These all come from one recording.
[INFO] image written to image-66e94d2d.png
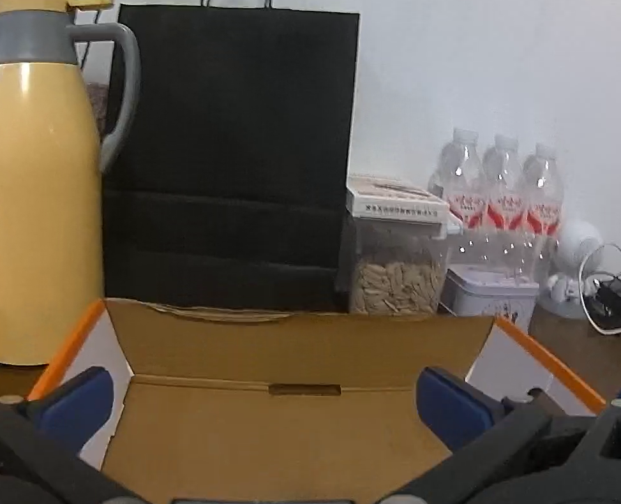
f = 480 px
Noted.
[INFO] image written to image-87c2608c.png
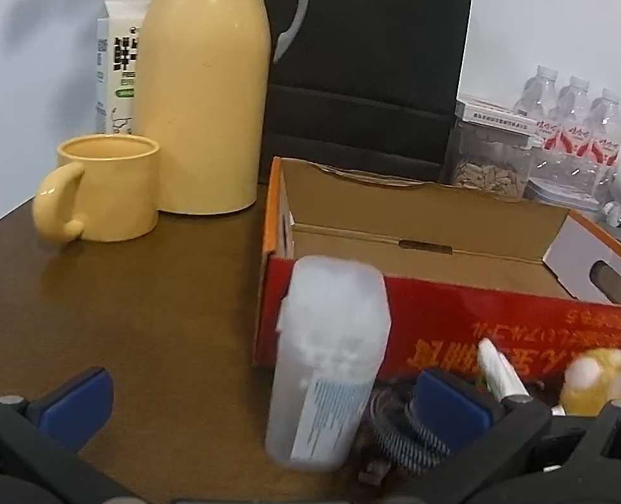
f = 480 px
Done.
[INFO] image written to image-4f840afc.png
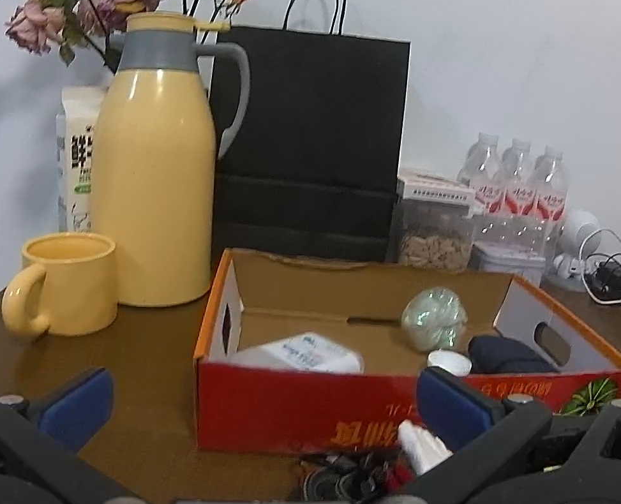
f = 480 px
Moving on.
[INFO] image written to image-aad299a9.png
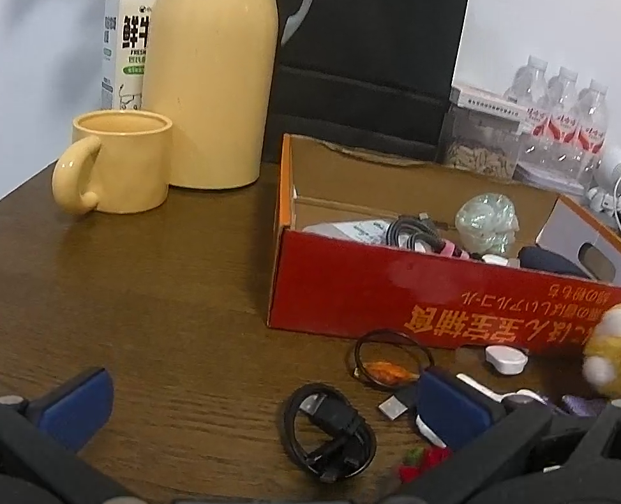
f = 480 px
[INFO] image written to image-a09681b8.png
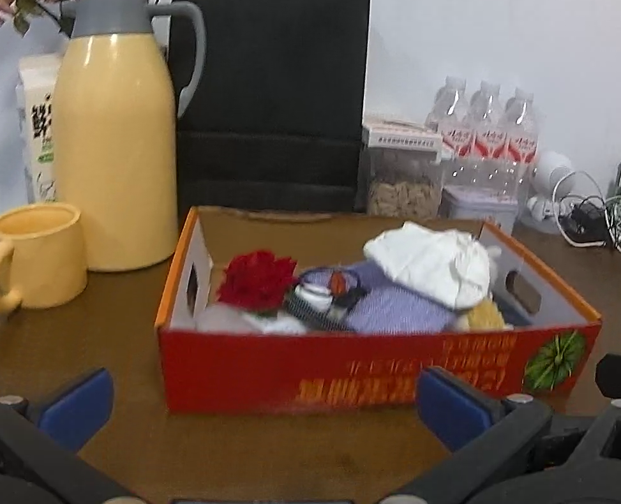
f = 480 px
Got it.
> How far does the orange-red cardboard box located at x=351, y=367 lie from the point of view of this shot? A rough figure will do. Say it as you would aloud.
two hundred ninety-seven millimetres
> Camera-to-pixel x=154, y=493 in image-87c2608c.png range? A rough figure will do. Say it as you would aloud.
one hundred eighty-three millimetres
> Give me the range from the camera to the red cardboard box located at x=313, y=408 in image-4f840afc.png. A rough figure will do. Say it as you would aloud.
two hundred eighty-one millimetres
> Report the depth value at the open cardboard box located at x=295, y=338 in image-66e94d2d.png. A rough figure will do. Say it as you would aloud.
three hundred sixty-six millimetres
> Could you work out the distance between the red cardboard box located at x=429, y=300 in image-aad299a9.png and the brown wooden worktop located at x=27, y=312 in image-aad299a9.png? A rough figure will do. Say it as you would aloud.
two hundred fifty-five millimetres
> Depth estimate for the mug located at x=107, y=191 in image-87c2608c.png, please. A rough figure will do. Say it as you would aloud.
three hundred seventy-one millimetres
